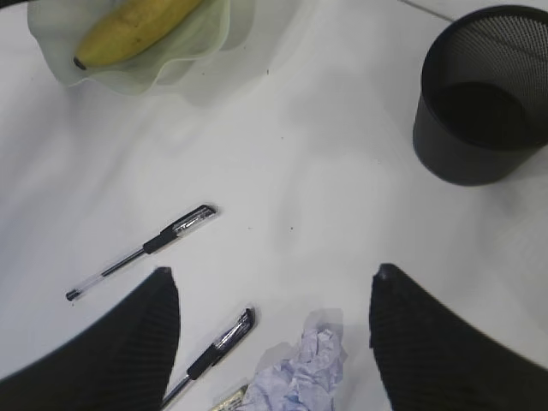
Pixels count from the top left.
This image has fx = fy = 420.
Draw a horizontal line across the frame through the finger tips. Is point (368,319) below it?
yes
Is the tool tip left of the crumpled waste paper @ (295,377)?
yes
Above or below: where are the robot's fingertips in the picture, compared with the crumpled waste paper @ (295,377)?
above
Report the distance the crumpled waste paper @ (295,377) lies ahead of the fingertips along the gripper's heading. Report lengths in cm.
9.6
